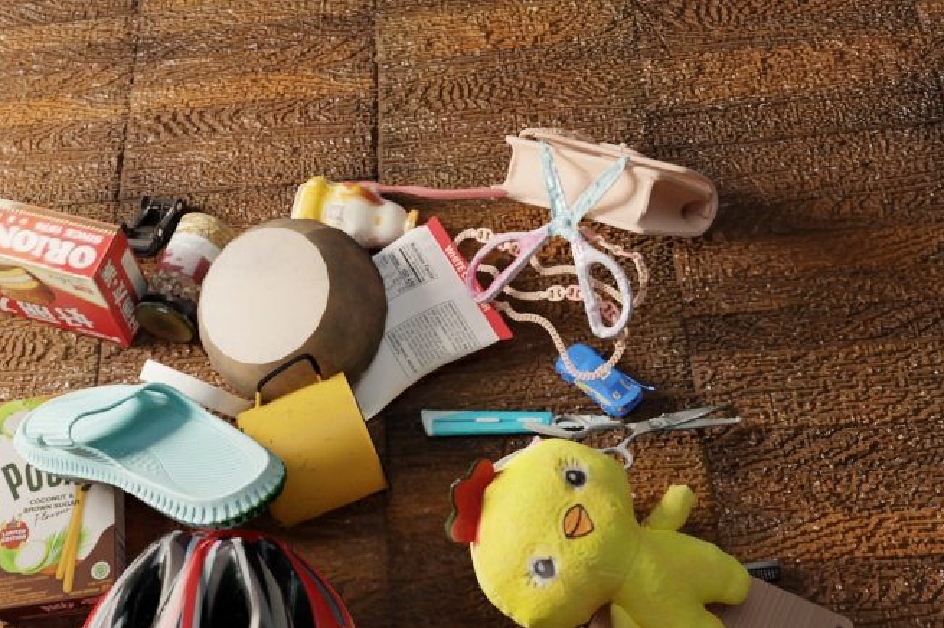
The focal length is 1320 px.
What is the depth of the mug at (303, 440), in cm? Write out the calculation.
Endpoints: (258, 385), (311, 520)
Physical size: about 11.3 cm
Apparent size = sqrt((311 - 258)^2 + (520 - 385)^2) = 145 px
Depth = focal length * physical size / apparent size = 1320 * 11.3 / 145 = 102.9 cm
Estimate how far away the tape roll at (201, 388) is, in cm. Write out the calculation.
Endpoints: (142, 366), (245, 410)
Physical size: about 9.2 cm
Apparent size = sqrt((245 - 142)^2 + (410 - 366)^2) = 112 px
Depth = focal length * physical size / apparent size = 1320 * 9.2 / 112 = 108.4 cm
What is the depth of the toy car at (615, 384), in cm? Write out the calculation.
Endpoints: (559, 357), (633, 410)
Physical size: about 7.2 cm
Apparent size = sqrt((633 - 559)^2 + (410 - 357)^2) = 91 px
Depth = focal length * physical size / apparent size = 1320 * 7.2 / 91 = 104.4 cm
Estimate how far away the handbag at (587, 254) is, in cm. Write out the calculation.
Endpoints: (710, 182), (578, 377)
Physical size: about 19.8 cm
Apparent size = sqrt((710 - 578)^2 + (377 - 182)^2) = 235 px
Depth = focal length * physical size / apparent size = 1320 * 19.8 / 235 = 111.2 cm
